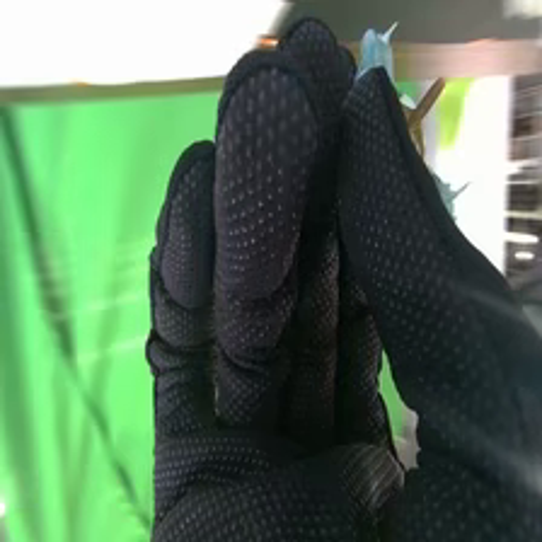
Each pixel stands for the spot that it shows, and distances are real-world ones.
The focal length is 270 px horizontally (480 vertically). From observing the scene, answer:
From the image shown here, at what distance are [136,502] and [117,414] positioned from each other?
22.6cm

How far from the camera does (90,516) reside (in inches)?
41.20

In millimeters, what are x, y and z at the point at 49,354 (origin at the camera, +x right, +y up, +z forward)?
(-824, -176, 995)

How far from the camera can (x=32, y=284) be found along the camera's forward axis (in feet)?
3.181

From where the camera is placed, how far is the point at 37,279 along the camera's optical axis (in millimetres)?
973

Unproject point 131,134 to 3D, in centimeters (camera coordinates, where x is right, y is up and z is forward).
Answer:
(-53.6, 28.8, 102.7)

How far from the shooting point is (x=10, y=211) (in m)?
0.940

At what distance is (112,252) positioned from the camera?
1038mm

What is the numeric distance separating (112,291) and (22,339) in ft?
1.015

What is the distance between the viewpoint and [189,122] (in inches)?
42.47

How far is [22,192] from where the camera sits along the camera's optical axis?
3.106 ft

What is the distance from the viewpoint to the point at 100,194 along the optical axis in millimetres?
1015

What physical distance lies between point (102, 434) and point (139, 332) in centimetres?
25.1

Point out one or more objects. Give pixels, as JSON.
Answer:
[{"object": "pale blue sprig", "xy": [378, 52]}]

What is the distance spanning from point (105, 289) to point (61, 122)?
0.364 meters
